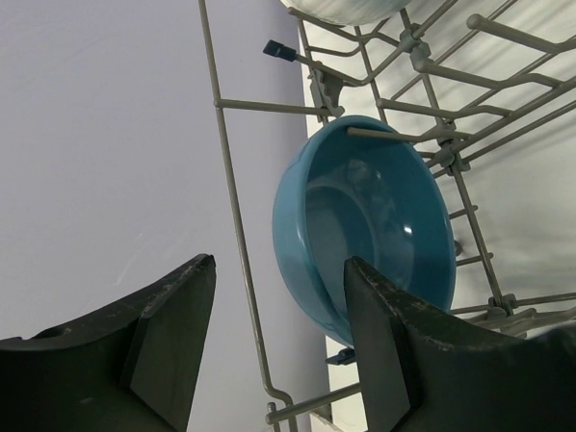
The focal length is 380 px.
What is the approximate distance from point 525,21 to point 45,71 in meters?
0.385

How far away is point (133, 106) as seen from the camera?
1.262ft

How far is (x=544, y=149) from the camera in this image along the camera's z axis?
7.84 inches

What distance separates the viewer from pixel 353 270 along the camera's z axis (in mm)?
127

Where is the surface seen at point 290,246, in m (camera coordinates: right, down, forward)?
(0.001, 0.013, 0.162)

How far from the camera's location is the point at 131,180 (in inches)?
15.08

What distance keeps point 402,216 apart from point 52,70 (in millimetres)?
344

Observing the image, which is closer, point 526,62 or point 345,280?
point 345,280

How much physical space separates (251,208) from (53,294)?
217 mm

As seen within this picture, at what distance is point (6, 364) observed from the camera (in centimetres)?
4.5

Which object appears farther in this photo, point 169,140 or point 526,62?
point 169,140

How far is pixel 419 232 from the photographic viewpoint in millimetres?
219

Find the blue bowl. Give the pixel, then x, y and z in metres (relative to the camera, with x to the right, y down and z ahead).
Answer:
(365, 224), at (0.046, 0.005, 0.224)

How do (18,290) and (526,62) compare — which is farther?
(18,290)

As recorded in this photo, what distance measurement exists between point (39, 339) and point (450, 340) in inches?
2.85

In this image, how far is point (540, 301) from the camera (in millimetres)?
198

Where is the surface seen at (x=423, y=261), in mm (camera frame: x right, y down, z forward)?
(78, 26, 215)

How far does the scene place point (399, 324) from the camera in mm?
79
